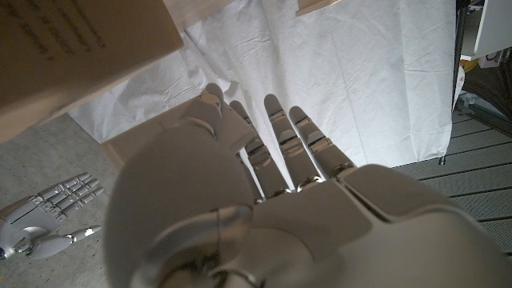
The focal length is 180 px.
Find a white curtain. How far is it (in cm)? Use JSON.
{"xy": [352, 88], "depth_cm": 69.9}
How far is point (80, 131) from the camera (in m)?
0.85
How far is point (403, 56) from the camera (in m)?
0.63
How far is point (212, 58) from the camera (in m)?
0.71
